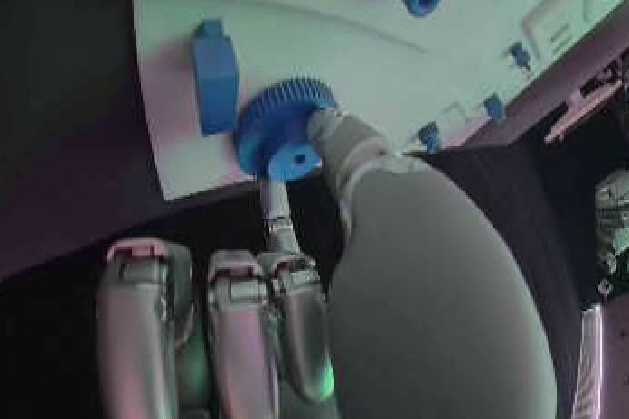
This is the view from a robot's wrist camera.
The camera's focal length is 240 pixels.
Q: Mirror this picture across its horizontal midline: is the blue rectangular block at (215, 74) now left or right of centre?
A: left
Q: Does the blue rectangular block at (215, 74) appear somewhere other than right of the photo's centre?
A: yes
